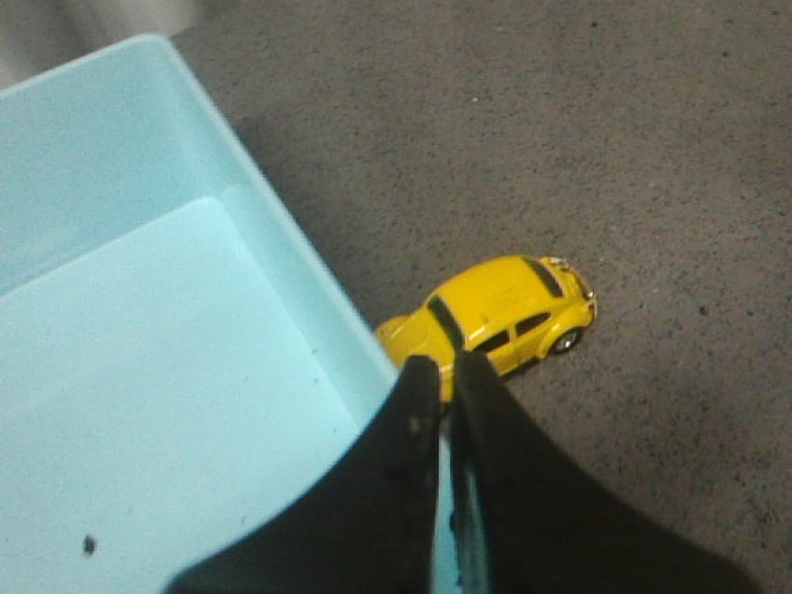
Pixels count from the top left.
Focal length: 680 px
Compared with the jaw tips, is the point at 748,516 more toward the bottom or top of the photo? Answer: bottom
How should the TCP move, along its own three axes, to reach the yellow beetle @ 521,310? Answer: 3.5 centimeters right / 5.6 centimeters down / 16.2 centimeters forward
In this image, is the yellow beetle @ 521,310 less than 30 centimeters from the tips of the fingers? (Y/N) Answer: Y
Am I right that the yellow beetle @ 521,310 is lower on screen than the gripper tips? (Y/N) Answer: N
